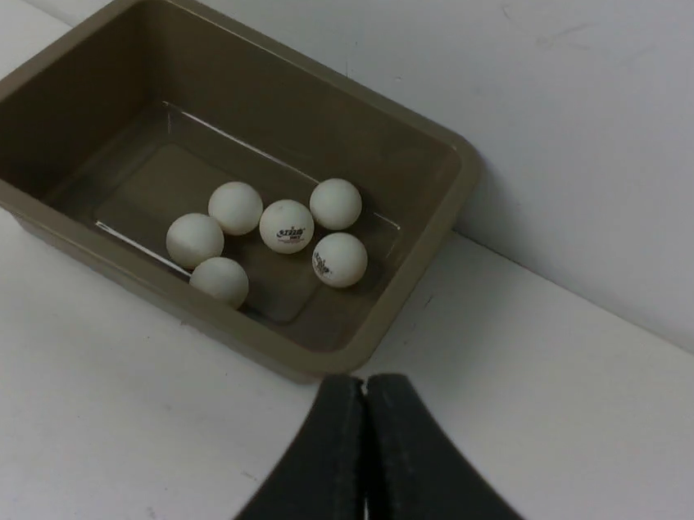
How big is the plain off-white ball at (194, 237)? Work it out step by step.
True size ≈ 3.8 cm
Endpoints: (168, 251), (219, 226)
Apparent size = √((219 − 168)² + (251 − 226)²) = 57 px
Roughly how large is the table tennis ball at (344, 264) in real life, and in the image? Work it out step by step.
True size ≈ 3.8 cm
Endpoints: (320, 241), (359, 279)
Apparent size = √((359 − 320)² + (279 − 241)²) = 54 px
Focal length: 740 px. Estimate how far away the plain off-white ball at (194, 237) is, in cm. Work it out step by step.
Distance from the camera = focal length × true size / apparent size = 740 × 3.8 / 57 = 49.3 cm
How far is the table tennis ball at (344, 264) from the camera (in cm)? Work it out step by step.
Distance from the camera = focal length × true size / apparent size = 740 × 3.8 / 54 = 52.1 cm
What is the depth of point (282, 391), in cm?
49.0
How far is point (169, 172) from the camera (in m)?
0.584
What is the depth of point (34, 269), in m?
0.516
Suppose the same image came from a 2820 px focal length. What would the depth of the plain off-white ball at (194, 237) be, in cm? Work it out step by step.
Distance from the camera = focal length × true size / apparent size = 2820 × 3.8 / 57 = 188.0 cm
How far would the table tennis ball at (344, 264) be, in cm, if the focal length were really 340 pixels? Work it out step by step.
Distance from the camera = focal length × true size / apparent size = 340 × 3.8 / 54 = 23.9 cm
